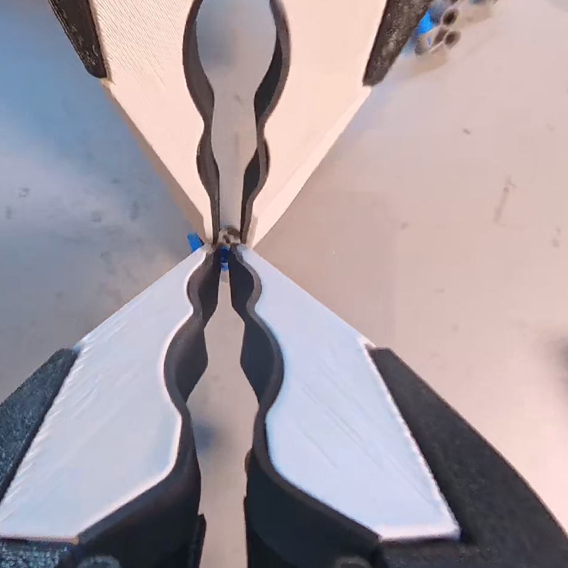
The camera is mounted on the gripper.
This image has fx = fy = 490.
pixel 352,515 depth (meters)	0.07
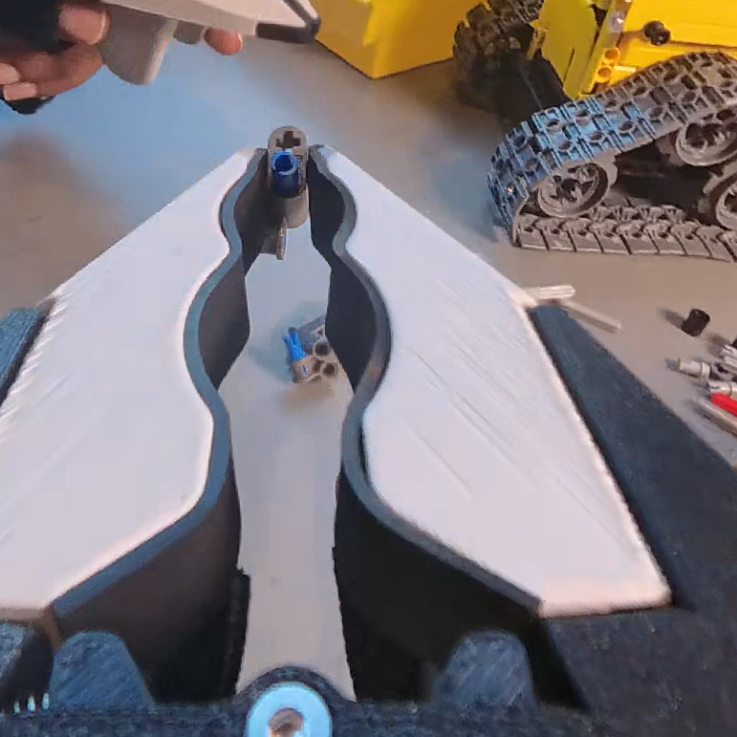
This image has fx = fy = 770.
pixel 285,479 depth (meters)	0.23
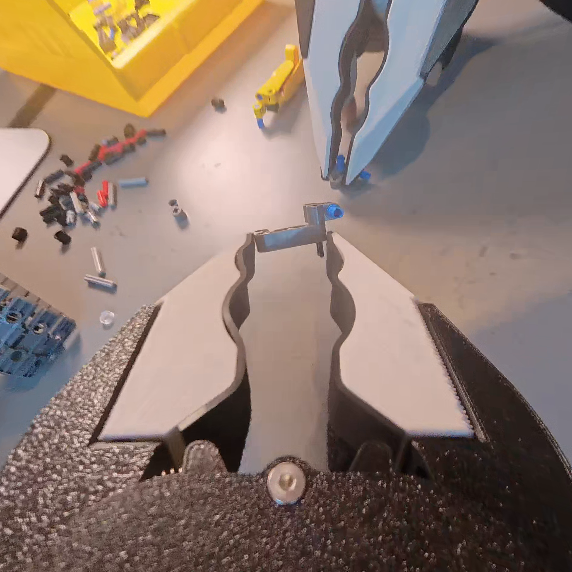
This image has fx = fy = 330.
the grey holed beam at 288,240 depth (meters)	0.14
